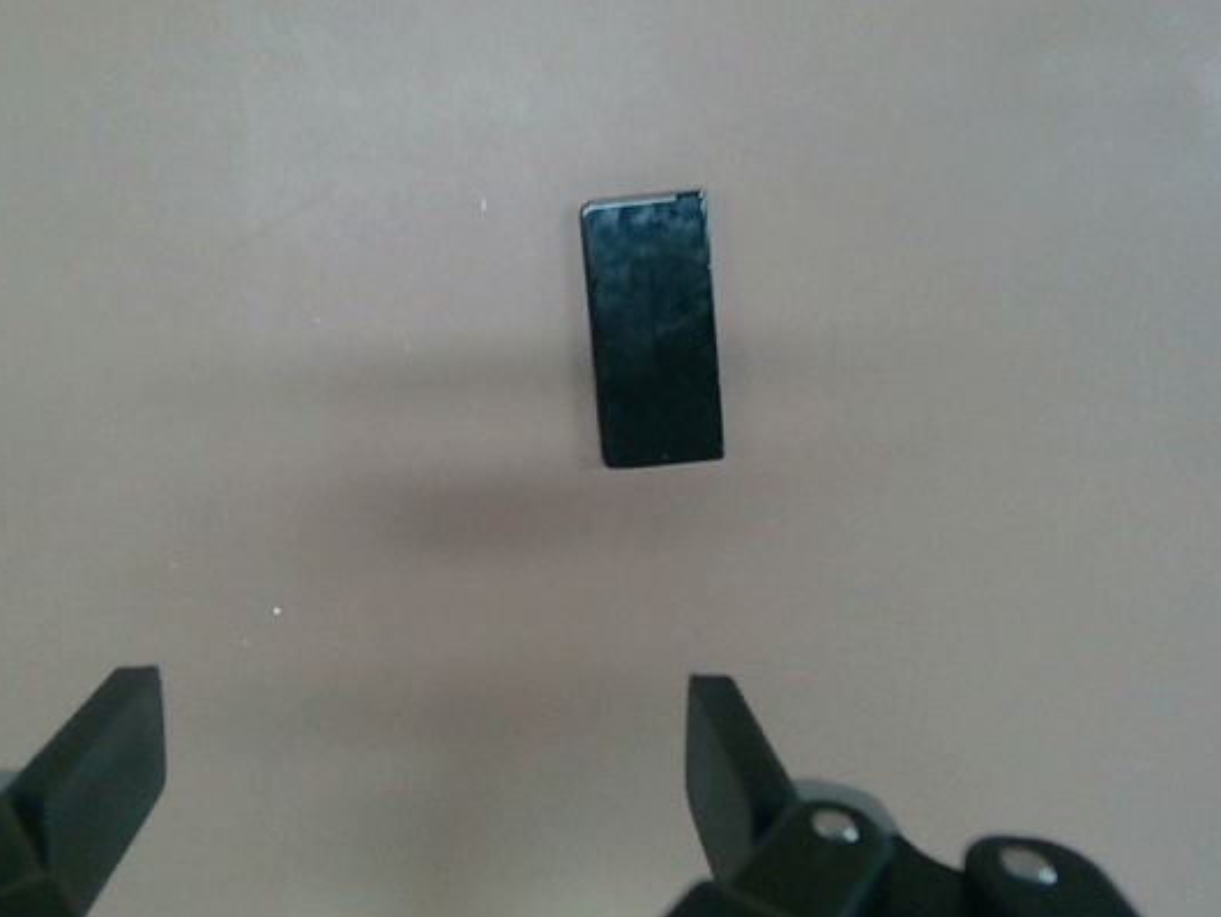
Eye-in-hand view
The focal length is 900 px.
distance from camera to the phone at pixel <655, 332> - 52 cm
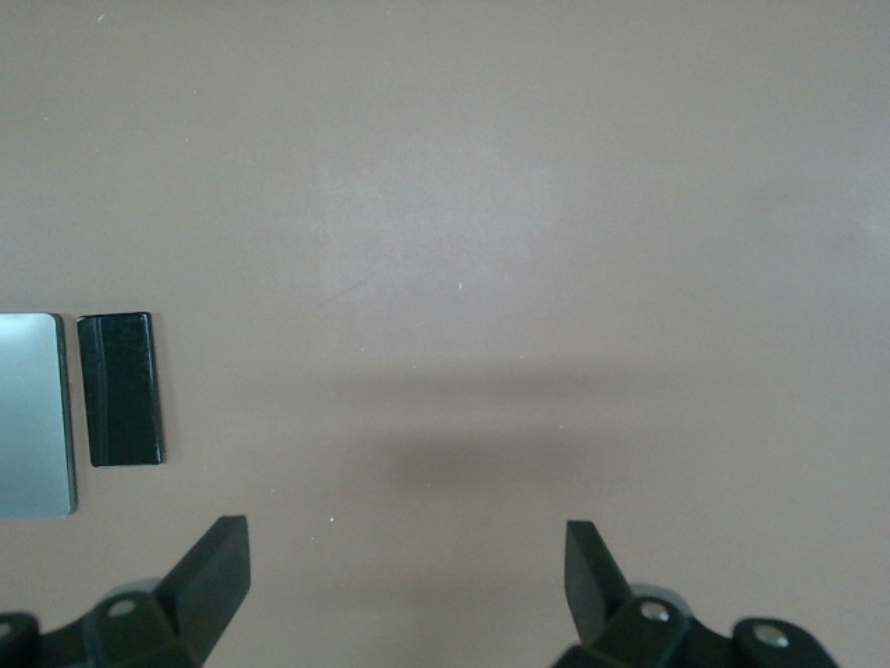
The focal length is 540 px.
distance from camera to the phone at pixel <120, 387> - 55 cm
